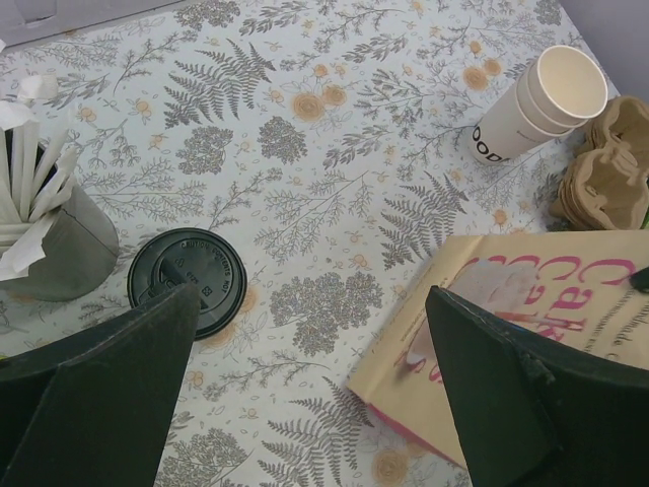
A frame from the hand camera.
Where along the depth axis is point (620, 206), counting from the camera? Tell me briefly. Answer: Maybe 0.520m.
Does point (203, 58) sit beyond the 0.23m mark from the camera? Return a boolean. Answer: true
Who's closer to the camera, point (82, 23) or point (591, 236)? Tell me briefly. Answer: Looks like point (591, 236).
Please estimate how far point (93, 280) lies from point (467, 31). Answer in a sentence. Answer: The distance is about 0.604m.
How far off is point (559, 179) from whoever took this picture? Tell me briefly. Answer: Maybe 0.569m.
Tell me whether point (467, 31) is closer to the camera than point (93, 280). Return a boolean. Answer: false
